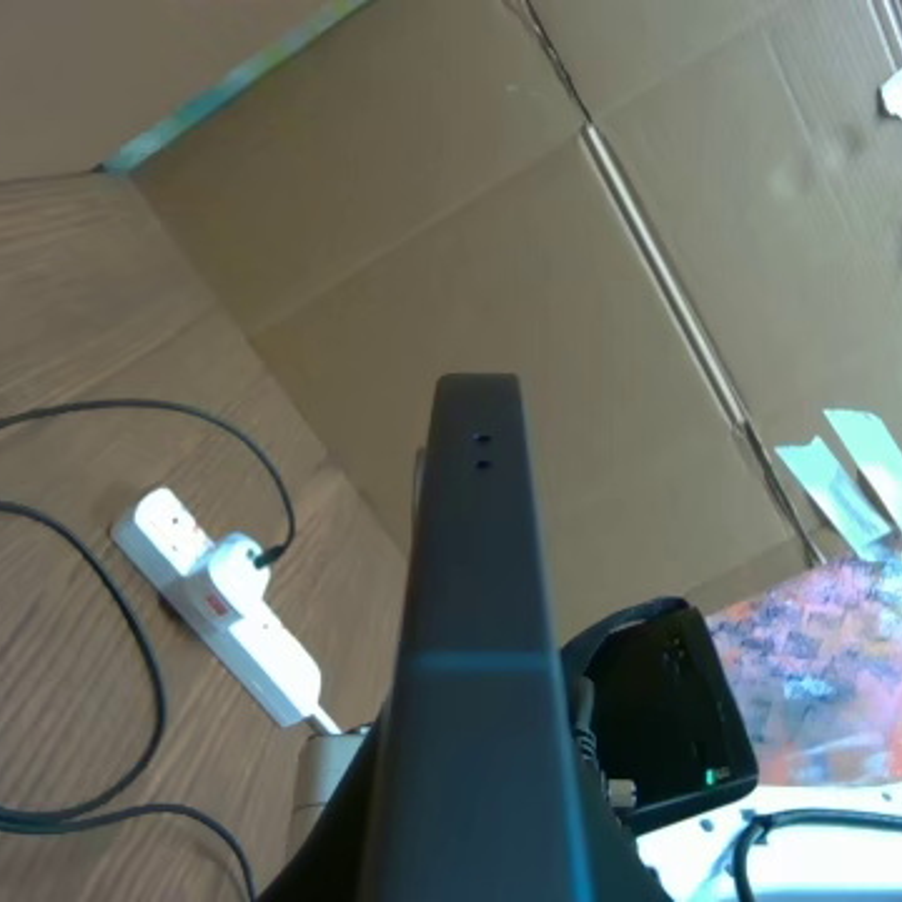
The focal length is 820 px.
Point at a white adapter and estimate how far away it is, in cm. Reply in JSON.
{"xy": [206, 575], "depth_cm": 56.3}
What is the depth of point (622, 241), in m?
0.87
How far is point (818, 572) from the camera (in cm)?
102.4
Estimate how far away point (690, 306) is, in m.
0.89
